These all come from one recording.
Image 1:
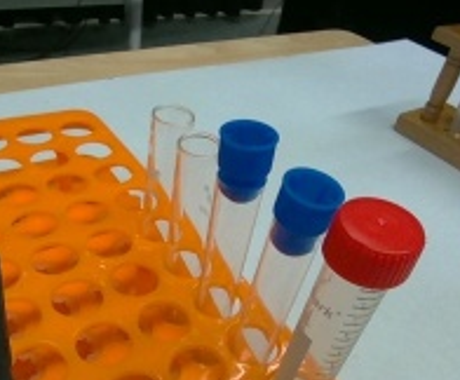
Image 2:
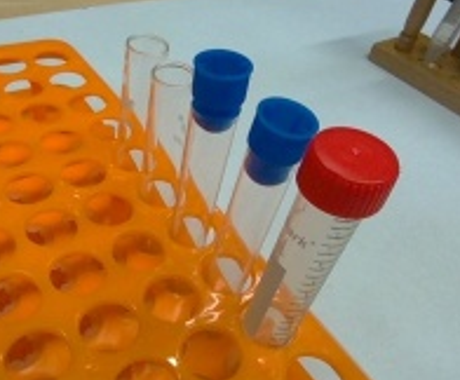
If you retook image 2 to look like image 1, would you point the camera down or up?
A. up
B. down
A
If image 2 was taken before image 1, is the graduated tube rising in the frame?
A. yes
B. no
B
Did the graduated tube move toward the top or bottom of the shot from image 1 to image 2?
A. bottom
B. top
B
